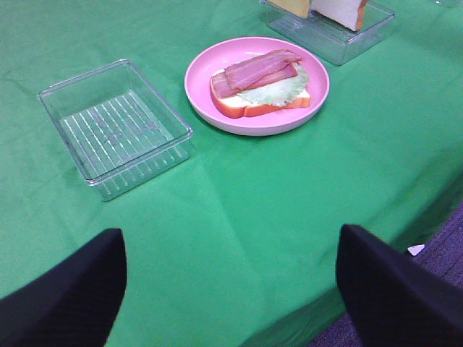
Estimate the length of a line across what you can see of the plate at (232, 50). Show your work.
Real size ~ 20.7 cm
Edges: (184, 86), (328, 86)
Size in the image = 328 - 184 = 144 px
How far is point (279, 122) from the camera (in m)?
0.495
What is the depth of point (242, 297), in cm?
35.1
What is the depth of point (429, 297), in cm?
7.6
